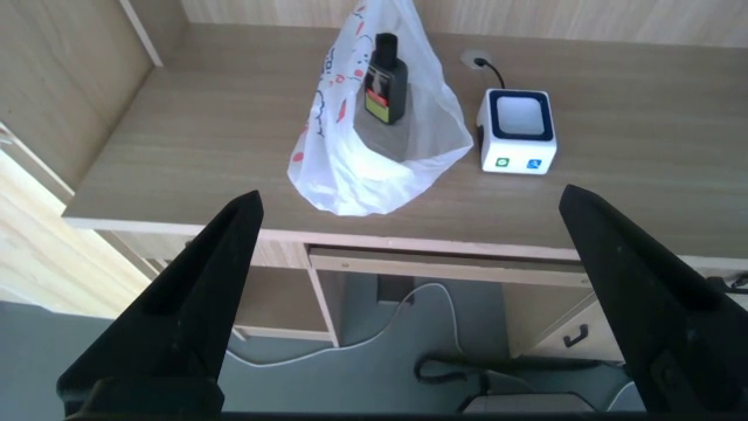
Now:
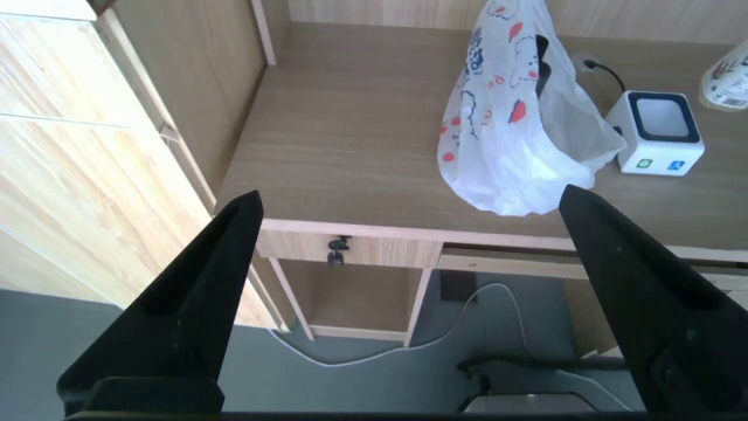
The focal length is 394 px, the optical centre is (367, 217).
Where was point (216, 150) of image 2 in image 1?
[81, 151]
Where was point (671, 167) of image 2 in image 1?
[529, 166]
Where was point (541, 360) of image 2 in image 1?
[472, 360]
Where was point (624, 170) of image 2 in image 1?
[485, 168]
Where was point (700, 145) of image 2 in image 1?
[553, 143]
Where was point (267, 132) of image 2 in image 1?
[136, 134]
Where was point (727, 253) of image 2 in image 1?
[572, 251]
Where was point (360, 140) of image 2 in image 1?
[227, 141]
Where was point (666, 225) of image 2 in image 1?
[517, 223]
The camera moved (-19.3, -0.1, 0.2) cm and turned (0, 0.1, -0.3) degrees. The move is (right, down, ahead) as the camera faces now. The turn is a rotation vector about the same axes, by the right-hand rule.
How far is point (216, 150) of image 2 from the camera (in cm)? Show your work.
Same point in image 1: (81, 151)
Lens distortion: small
Without the rotation = (81, 151) rotated by (0, -0.1, 0.3) degrees = (80, 149)
Disparity in x = 80 - 216 = -136 px
Pixels from centre = 80 - 367 = -287 px
Depth = (focal length * move right - pixels from centre * move ahead) / disparity = (394 * (-19.3) - (-287) * 0.2) / (-136) = (-7604.2 - (-57.4)) / (-136) = -7546.8 / (-136) = 55.5 cm
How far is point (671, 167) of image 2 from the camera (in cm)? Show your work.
Same point in image 1: (529, 166)
Lens distortion: small
Without the rotation = (529, 166) rotated by (0, -0.1, 0.3) degrees = (528, 167)
Disparity in x = 528 - 671 = -143 px
Pixels from centre = 528 - 367 = 161 px
Depth = (focal length * move right - pixels from centre * move ahead) / disparity = (394 * (-19.3) - 161 * 0.2) / (-143) = (-7604.2 - 32.2) / (-143) = -7636.4 / (-143) = 53.4 cm
